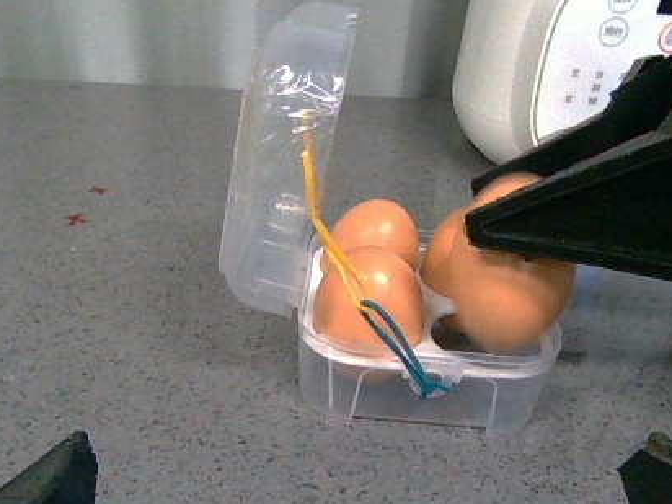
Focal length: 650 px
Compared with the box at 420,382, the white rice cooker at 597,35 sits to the right in the photo.
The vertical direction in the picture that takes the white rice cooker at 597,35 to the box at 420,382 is down.
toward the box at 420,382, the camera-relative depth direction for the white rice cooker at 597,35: closer
